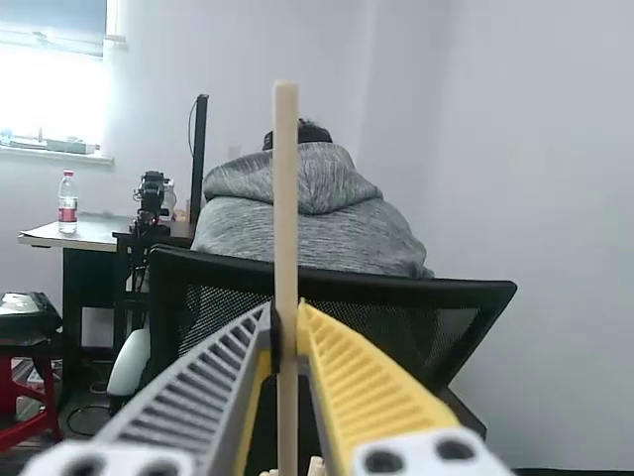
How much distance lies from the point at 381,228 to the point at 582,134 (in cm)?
57.6

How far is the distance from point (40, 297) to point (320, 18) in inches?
65.86

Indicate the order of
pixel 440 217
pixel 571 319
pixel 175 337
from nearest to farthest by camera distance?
pixel 175 337 < pixel 571 319 < pixel 440 217

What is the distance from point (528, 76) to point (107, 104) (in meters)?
1.746

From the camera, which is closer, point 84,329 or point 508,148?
point 508,148

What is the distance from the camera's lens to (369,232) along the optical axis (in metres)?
0.798

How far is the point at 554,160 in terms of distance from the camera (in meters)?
1.100

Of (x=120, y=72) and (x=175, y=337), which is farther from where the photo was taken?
(x=120, y=72)

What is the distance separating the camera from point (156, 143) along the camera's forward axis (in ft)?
7.008

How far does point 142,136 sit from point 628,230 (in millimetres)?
1926

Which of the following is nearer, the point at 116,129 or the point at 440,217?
the point at 440,217

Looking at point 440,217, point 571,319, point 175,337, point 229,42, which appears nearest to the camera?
point 175,337

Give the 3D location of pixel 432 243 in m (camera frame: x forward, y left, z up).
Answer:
(1.585, -0.444, -0.036)

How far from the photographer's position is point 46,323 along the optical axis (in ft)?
4.544

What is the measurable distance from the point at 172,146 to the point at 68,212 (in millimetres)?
661

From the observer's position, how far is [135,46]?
205.4 cm

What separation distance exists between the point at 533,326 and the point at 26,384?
66.57 inches

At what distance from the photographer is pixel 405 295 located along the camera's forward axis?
523 millimetres

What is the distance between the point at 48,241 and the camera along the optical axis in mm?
1469

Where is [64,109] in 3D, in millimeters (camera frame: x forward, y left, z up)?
(2068, 1104, 565)

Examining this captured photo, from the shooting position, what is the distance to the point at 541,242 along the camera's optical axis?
111.5 centimetres

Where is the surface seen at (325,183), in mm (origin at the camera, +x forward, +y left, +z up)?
(799, -34, 87)

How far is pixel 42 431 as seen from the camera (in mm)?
1505
